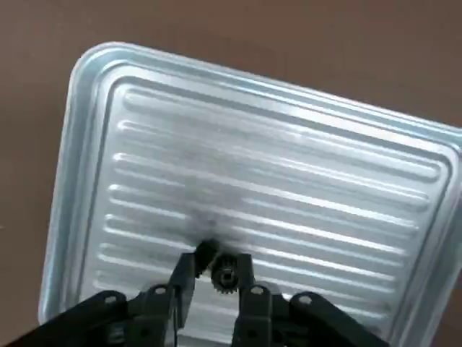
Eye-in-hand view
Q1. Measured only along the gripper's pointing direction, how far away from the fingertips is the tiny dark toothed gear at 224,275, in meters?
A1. 0.019 meters.

